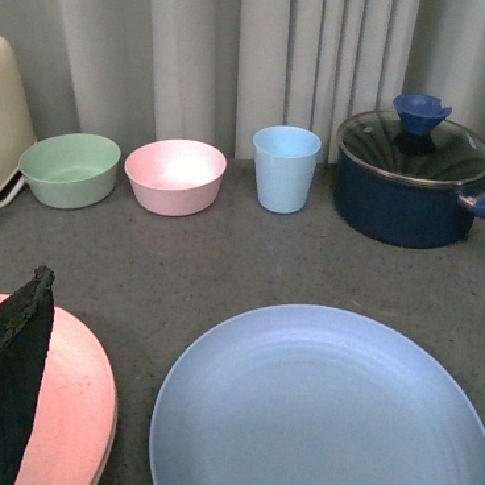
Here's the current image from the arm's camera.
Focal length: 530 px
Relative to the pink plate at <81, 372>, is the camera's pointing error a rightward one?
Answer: Yes
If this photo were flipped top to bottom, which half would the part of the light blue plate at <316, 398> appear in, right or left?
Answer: Right
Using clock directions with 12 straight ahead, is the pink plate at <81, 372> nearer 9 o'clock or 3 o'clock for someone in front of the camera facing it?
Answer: 3 o'clock
